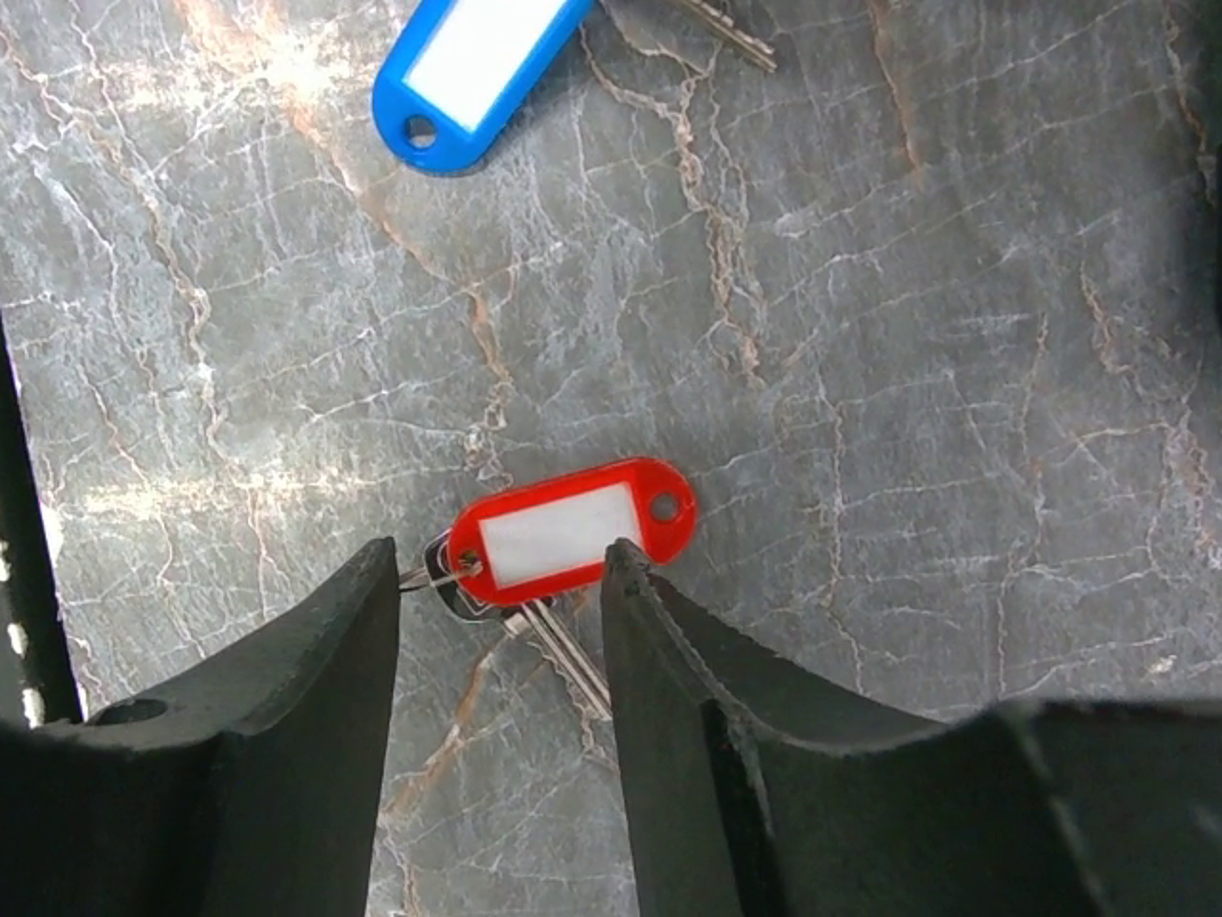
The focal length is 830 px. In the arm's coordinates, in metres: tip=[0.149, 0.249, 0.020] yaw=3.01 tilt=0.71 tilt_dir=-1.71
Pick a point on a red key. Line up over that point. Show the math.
Red key: at (571, 532)
Going straight down, the gripper lands at: (498, 553)
Gap right in the picture ≈ 0.014 m
Gap up in the picture ≈ 0.004 m
Picture right, in the arm's axes = (cos(yaw), sin(yaw)) = (cos(3.01), sin(3.01)) = (-0.991, 0.131)
Picture up, in the arm's axes = (-sin(yaw), cos(yaw)) = (-0.131, -0.991)
Move = gap right * picture right + gap up * picture up = 0.014 * (-0.991, 0.131) + 0.004 * (-0.131, -0.991) = (-0.014, -0.002) m
Goal = tip + move = (0.149, 0.249) + (-0.014, -0.002) = (0.135, 0.247) m
Distance to move = sqrt((-0.014)^2 + (-0.002)^2) = 0.014 m
Lined up before moving (within 0.02 m)? 0.014 < 0.02, so yes
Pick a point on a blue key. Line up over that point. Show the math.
Blue key: at (476, 67)
Going straight down, the gripper lands at: (498, 553)
Gap right in the picture ≈ -0.004 m
Gap up in the picture ≈ 0.083 m
Picture right, in the arm's axes = (cos(yaw), sin(yaw)) = (cos(3.01), sin(3.01)) = (-0.991, 0.131)
Picture up, in the arm's axes = (-sin(yaw), cos(yaw)) = (-0.131, -0.991)
Move = gap right * picture right + gap up * picture up = -0.004 * (-0.991, 0.131) + 0.083 * (-0.131, -0.991) = (-0.007, -0.083) m
Goal = tip + move = (0.149, 0.249) + (-0.007, -0.083) = (0.142, 0.166) m
Distance to move = sqrt((-0.007)^2 + (-0.083)^2) = 0.083 m
Lined up before moving (within 0.02 m)? 0.083 >= 0.02, so no
